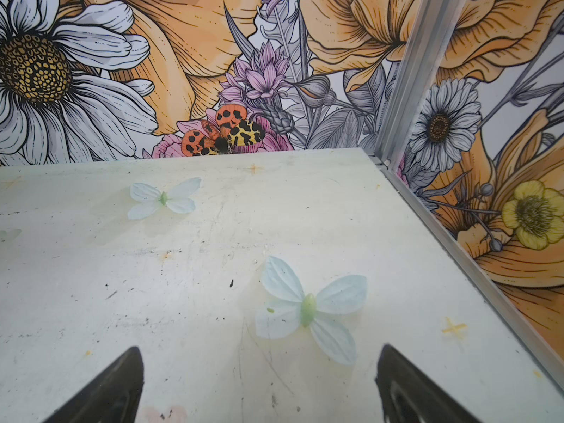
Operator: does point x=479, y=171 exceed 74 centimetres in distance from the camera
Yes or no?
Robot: no
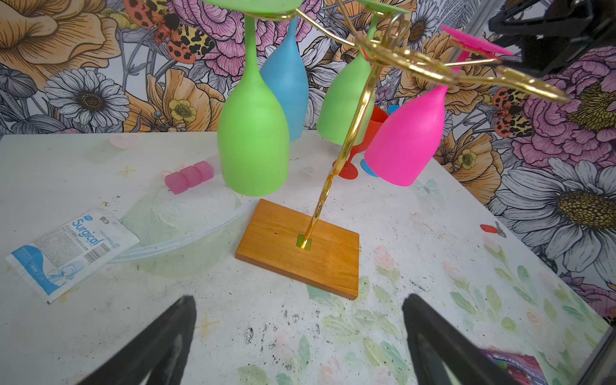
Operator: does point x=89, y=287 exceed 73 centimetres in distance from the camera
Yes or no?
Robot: no
